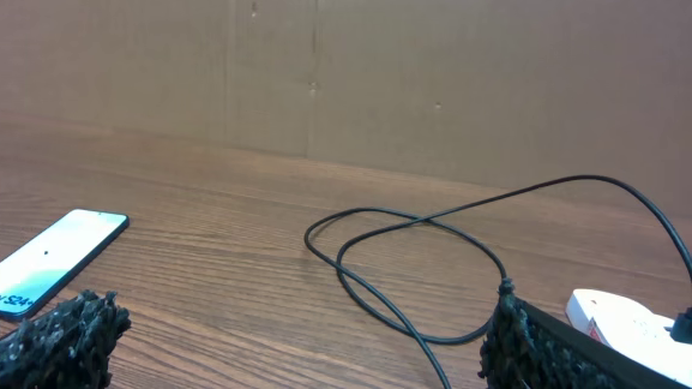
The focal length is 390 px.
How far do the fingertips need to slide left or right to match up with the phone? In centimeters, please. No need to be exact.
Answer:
left: 26 centimetres
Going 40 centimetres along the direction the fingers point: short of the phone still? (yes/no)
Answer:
no
